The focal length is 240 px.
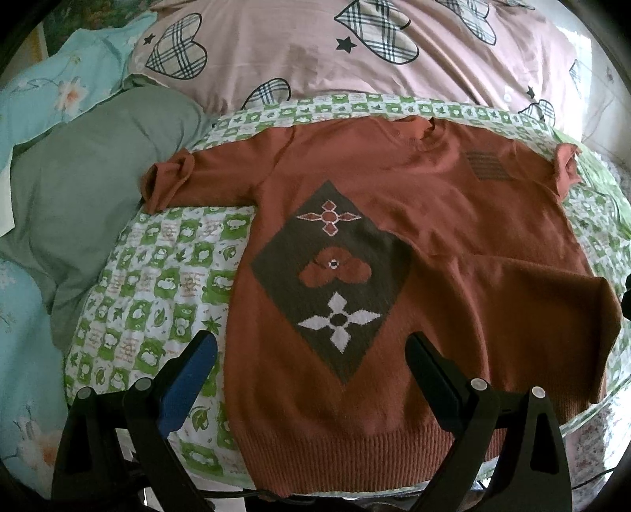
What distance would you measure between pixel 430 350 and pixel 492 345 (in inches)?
5.66

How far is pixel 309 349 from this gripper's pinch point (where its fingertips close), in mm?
79

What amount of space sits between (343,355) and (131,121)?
0.56 meters

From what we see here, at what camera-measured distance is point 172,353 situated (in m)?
0.21

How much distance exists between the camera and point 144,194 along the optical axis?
35.9 centimetres

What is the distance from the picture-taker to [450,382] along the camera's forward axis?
7.2 cm

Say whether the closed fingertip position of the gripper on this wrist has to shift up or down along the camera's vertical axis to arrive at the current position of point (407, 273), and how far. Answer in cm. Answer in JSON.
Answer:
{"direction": "up", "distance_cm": 2.6}

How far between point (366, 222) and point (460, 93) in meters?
0.53

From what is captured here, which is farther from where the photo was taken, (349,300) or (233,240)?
(233,240)

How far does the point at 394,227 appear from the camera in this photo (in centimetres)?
27.0

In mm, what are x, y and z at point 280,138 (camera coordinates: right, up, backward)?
(-54, 231, -400)

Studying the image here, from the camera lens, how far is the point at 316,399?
173mm

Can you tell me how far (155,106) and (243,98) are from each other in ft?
0.73

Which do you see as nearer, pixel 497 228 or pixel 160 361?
pixel 160 361

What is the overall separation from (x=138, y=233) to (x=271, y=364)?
330 mm

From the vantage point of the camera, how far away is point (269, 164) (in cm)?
36.9

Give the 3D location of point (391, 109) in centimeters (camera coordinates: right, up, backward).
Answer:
(18.4, 35.4, -45.1)

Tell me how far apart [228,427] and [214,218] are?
0.892ft

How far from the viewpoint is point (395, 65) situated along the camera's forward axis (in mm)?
404

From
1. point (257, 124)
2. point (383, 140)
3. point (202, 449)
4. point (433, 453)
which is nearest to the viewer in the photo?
point (433, 453)

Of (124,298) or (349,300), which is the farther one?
(124,298)

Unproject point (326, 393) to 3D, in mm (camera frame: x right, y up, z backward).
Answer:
(13, -102, -175)

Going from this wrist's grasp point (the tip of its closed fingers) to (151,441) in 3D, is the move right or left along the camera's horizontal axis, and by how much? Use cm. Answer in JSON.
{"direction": "left", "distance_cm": 4.4}

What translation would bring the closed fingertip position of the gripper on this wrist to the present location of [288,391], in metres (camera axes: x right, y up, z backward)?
(-0.017, -0.068, -0.049)

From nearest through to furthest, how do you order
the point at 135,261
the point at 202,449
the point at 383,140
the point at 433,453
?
the point at 433,453
the point at 202,449
the point at 135,261
the point at 383,140

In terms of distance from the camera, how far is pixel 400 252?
0.25 m

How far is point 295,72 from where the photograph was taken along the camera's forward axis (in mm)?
437
